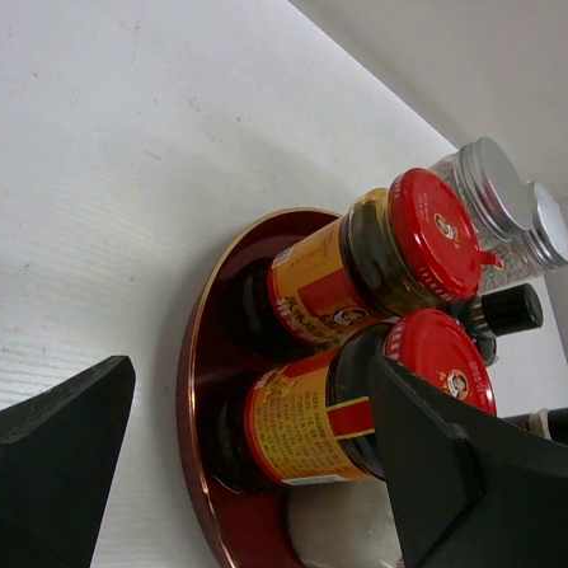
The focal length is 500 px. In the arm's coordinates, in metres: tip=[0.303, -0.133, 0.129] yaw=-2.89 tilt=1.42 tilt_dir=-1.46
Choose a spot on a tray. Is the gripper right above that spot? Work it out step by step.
Tray: at (243, 526)
Where the gripper would land: (82, 436)
Offset right in the image ~ 0.095 m
Offset up in the image ~ -0.034 m
Image right, in the arm's axes = (cos(yaw), sin(yaw)) = (cos(-2.89), sin(-2.89)) = (-0.969, -0.249)
Image up, in the arm's axes = (-sin(yaw), cos(yaw)) = (0.249, -0.969)
Move = offset right * image right + offset up * image up = 0.095 * (-0.969, -0.249) + (-0.034) * (0.249, -0.969) = (-0.101, 0.009) m
New position = tip + move = (0.303, -0.133) + (-0.101, 0.009) = (0.202, -0.124) m
Distance to move = sqrt((-0.101)**2 + 0.009**2) = 0.101 m
Lined up (within 0.02 m)? 0.101 >= 0.02, so no
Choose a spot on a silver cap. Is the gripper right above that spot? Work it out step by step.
Silver cap: at (548, 240)
Where the gripper would land: (82, 436)
Offset right in the image ~ 0.199 m
Offset up in the image ~ 0.120 m
Image right, in the arm's axes = (cos(yaw), sin(yaw)) = (cos(-2.89), sin(-2.89)) = (-0.969, -0.249)
Image up, in the arm's axes = (-sin(yaw), cos(yaw)) = (0.249, -0.969)
Move = offset right * image right + offset up * image up = 0.199 * (-0.969, -0.249) + 0.120 * (0.249, -0.969) = (-0.163, -0.166) m
New position = tip + move = (0.303, -0.133) + (-0.163, -0.166) = (0.140, -0.299) m
Distance to move = sqrt((-0.163)**2 + (-0.166)**2) = 0.233 m
Lined up (within 0.02 m)? 0.233 >= 0.02, so no
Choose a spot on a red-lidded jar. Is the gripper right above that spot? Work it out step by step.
Red-lidded jar: at (296, 428)
Where the gripper would land: (82, 436)
Offset right in the image ~ 0.058 m
Offset up in the image ~ -0.002 m
Image right, in the arm's axes = (cos(yaw), sin(yaw)) = (cos(-2.89), sin(-2.89)) = (-0.969, -0.249)
Image up, in the arm's axes = (-sin(yaw), cos(yaw)) = (0.249, -0.969)
Move = offset right * image right + offset up * image up = 0.058 * (-0.969, -0.249) + (-0.002) * (0.249, -0.969) = (-0.057, -0.013) m
New position = tip + move = (0.303, -0.133) + (-0.057, -0.013) = (0.246, -0.146) m
Distance to move = sqrt((-0.057)**2 + (-0.013)**2) = 0.058 m
Lined up (within 0.02 m)? 0.058 >= 0.02, so no
